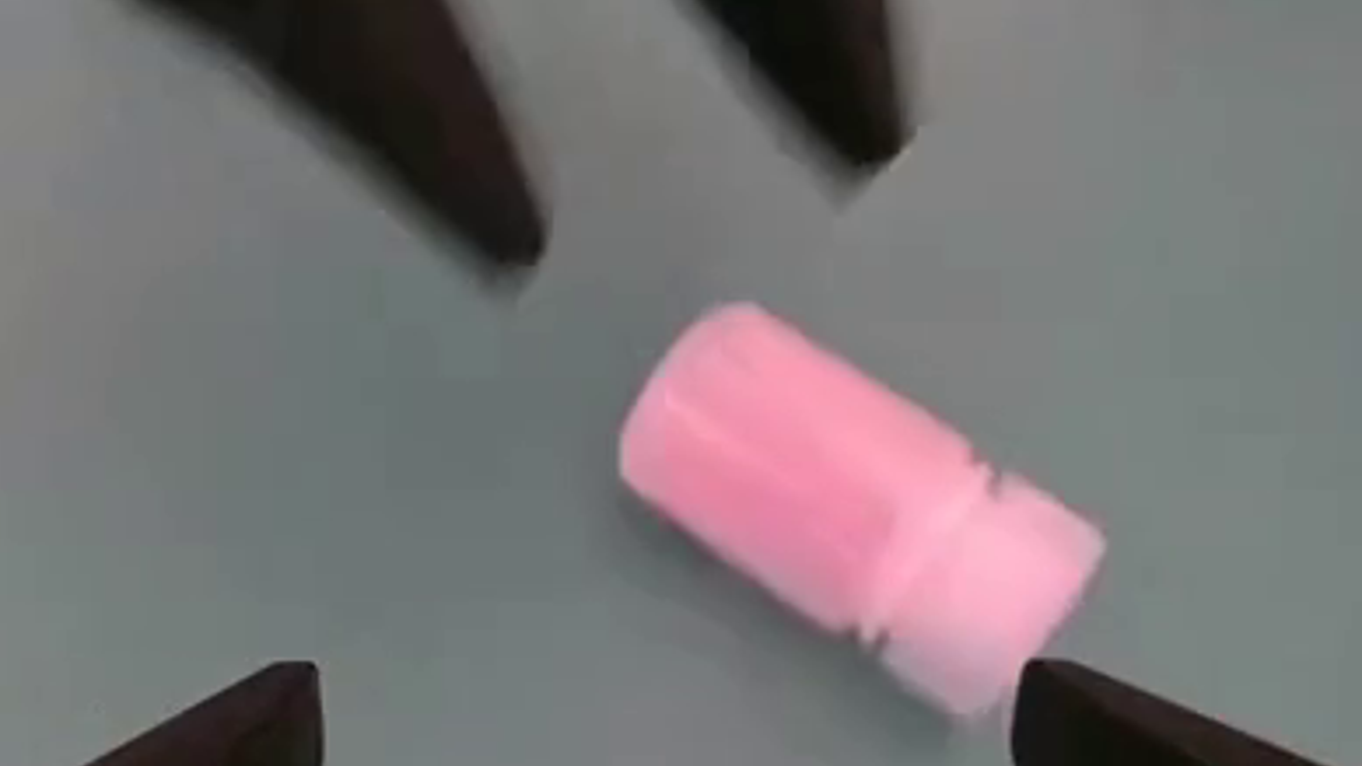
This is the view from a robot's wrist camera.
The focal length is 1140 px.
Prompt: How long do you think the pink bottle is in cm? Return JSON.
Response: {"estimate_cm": 6.3}

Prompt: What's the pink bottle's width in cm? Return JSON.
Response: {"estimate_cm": 3.3}

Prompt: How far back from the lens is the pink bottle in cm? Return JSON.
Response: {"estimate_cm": 15.5}

